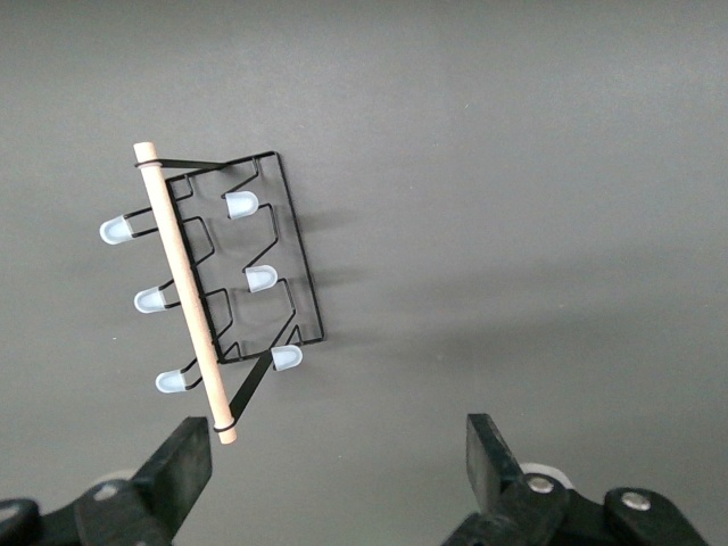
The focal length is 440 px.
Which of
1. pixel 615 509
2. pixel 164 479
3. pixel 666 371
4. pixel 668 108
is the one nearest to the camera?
pixel 615 509

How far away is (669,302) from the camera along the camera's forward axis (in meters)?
0.520

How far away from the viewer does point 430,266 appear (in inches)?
20.25

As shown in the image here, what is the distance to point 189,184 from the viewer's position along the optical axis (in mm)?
496

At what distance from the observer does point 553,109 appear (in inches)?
18.76

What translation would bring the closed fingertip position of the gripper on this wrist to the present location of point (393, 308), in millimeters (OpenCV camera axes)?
(41, -25, 361)

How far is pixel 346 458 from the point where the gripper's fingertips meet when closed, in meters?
0.439

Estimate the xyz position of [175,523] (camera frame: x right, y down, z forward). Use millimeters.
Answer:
(-56, 71, 127)

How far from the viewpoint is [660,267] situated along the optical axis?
20.15 inches

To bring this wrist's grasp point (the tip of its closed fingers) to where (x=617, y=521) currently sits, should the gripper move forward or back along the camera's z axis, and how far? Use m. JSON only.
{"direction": "back", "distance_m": 0.072}

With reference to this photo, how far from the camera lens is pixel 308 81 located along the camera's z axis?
1.554ft

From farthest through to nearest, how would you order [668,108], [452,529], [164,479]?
[452,529] → [668,108] → [164,479]

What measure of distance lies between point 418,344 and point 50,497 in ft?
1.745

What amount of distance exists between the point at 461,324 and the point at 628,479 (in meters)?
0.311

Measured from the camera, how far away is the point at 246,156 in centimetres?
49.1

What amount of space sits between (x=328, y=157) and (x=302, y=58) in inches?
4.18

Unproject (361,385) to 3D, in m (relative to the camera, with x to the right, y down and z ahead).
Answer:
(-0.008, 0.133, 0.546)

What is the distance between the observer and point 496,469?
11.5 cm

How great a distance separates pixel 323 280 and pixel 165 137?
0.238m

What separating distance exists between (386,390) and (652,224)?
36.7 centimetres

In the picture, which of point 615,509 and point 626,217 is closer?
point 615,509

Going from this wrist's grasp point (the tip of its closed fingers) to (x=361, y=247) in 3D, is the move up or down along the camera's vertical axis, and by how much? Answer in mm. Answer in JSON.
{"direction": "up", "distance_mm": 97}

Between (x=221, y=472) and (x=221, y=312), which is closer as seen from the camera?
(x=221, y=312)

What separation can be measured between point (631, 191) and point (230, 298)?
479 mm

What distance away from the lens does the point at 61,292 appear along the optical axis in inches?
20.73

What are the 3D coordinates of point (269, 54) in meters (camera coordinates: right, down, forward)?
(-0.105, -0.239, 0.468)

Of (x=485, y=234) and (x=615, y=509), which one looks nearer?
(x=615, y=509)
